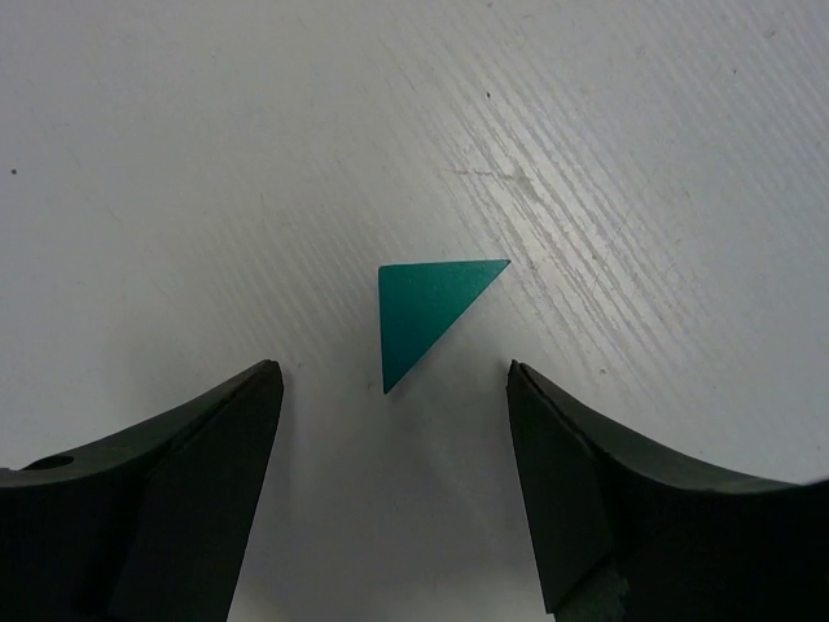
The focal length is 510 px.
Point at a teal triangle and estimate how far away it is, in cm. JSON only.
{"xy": [424, 297], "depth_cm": 13.9}
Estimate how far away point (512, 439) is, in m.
0.145
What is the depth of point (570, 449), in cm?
9.1
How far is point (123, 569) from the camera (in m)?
0.070
